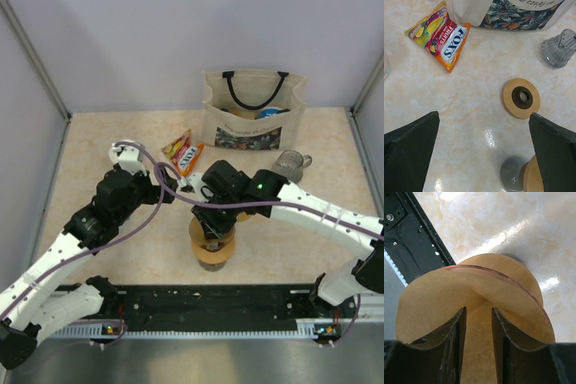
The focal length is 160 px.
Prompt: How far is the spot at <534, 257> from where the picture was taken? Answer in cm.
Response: 28 cm from the camera.

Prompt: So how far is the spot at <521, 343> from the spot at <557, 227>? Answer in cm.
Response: About 25 cm apart.

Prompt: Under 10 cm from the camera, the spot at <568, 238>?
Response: No.

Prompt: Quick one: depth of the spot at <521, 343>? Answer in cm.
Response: 7 cm or so.

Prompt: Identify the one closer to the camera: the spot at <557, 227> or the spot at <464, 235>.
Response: The spot at <557, 227> is closer.

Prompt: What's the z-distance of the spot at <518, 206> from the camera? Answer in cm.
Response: Around 26 cm.

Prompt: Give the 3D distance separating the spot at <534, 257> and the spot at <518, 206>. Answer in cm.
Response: Estimated: 9 cm.

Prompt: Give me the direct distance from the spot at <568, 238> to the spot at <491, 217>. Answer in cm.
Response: I'd say 14 cm.

